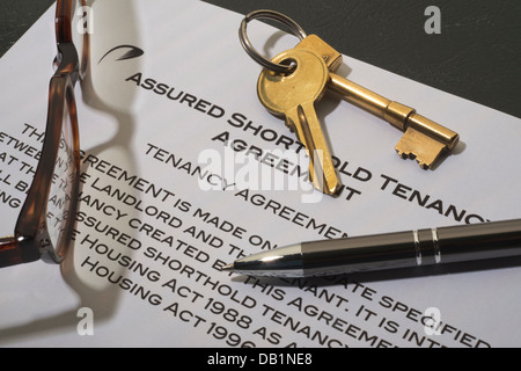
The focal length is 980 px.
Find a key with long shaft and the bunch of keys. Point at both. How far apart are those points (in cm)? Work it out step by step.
Key with long shaft: pixel (389, 110), depth ≈ 29.3 cm
Bunch of keys: pixel (310, 85), depth ≈ 30.2 cm
Gap in the image plane ≈ 2.5 cm
Depth gap = 30.2 - 29.3 = 0.9 cm
Total distance = sqrt(gap in the image plane^2 + depth gap^2) = sqrt(2.5^2 + 0.9^2) = 2.7 cm
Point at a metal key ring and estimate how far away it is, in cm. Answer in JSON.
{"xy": [254, 50], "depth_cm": 30.3}
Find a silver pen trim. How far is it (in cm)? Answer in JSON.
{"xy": [435, 246], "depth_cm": 26.9}
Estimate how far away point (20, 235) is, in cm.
26.3
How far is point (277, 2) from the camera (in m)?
0.334
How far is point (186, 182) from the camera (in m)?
0.296
